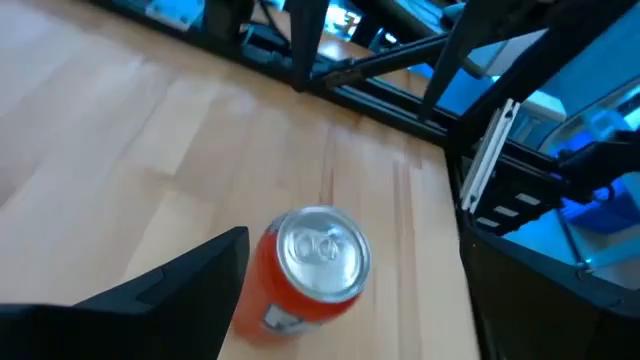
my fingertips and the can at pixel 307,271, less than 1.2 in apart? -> no
